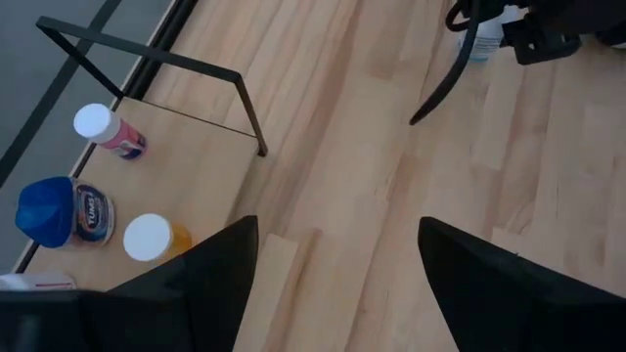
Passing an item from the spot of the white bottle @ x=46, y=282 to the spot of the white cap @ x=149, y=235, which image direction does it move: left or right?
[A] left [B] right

[B]

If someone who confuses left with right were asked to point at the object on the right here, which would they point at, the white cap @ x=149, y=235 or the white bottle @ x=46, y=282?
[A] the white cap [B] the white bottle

[B]

